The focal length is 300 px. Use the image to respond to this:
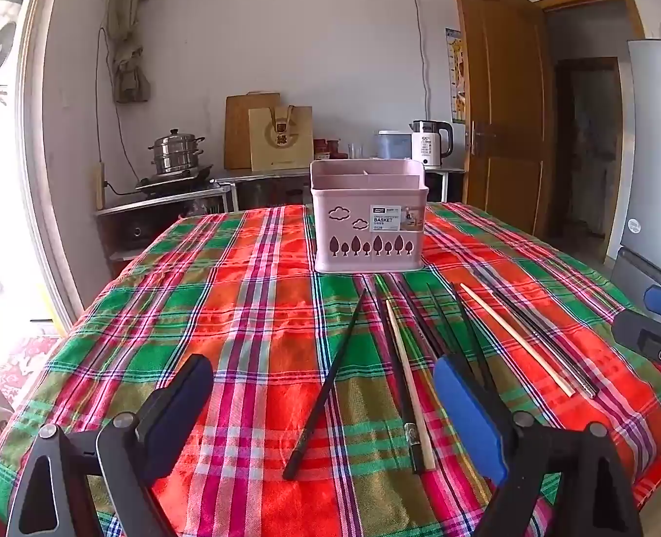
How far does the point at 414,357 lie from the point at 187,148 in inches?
57.31

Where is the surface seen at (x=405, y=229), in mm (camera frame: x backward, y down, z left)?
(-371, -49, -95)

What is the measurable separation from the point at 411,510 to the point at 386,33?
2023 millimetres

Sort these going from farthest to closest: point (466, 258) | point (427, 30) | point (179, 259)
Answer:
1. point (427, 30)
2. point (179, 259)
3. point (466, 258)

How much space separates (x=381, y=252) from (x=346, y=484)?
29.1 centimetres

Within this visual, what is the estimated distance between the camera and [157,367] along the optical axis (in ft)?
0.743

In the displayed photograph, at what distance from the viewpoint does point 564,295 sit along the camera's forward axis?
0.309 metres

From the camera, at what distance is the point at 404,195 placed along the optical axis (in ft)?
1.154

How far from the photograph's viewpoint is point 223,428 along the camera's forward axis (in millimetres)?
175

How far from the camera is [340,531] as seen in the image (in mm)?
112

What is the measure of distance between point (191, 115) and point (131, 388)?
1719mm

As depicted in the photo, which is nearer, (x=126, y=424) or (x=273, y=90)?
(x=126, y=424)

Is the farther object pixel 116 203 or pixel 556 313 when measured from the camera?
pixel 116 203

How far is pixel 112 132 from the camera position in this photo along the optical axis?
1182 mm

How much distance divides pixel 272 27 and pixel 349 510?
6.462 ft

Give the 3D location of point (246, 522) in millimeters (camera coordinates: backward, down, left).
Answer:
(-114, 137, 44)

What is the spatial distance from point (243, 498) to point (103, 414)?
14.1 cm

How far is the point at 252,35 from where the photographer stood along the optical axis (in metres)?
1.313

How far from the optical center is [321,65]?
1.446m

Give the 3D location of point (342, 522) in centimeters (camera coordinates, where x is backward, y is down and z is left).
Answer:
(-11.8, 13.5, -0.7)

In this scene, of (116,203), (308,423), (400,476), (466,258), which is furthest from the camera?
(116,203)

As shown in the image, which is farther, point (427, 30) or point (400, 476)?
point (427, 30)

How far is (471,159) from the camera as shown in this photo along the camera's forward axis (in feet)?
4.366
